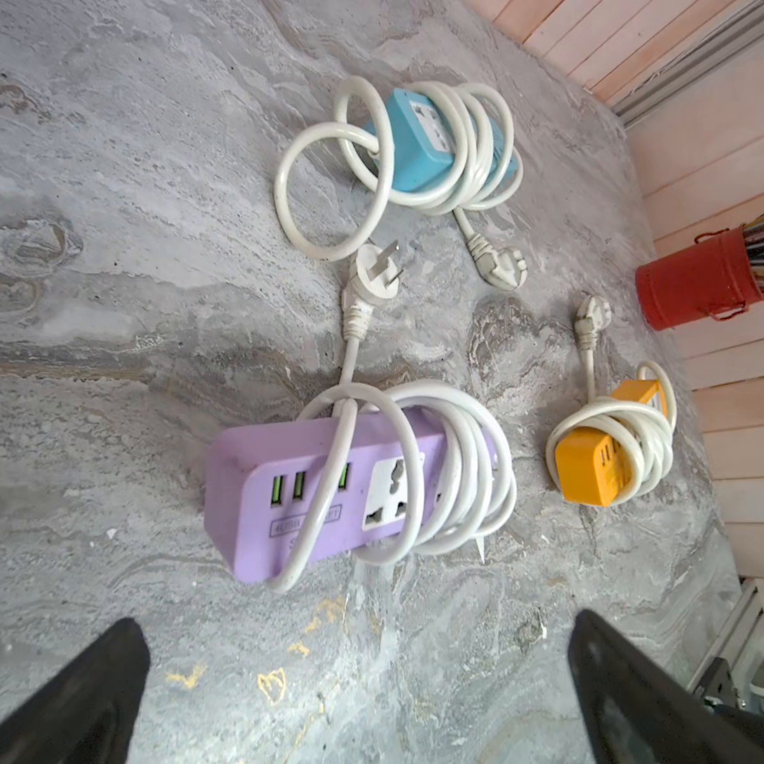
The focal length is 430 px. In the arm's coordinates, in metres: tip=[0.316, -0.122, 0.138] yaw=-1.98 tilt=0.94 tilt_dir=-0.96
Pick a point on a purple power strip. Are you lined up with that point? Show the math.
Purple power strip: at (259, 510)
Going straight down, the gripper lands at: (197, 582)
Gap right in the image ≈ 0.003 m
Gap up in the image ≈ 0.028 m
Image right, in the arm's axes = (cos(yaw), sin(yaw)) = (cos(-1.98), sin(-1.98)) = (-0.398, -0.917)
Image up, in the arm's axes = (-sin(yaw), cos(yaw)) = (0.917, -0.398)
Move = gap right × image right + gap up × image up = 0.003 × (-0.398, -0.917) + 0.028 × (0.917, -0.398) = (0.024, -0.014) m
New position = tip + move = (0.316, -0.122) + (0.024, -0.014) = (0.340, -0.136) m
Length of the move = √(0.024² + (-0.014)²) = 0.028 m
Lined up (within 0.02 m)? 0.028 ≥ 0.02, so no
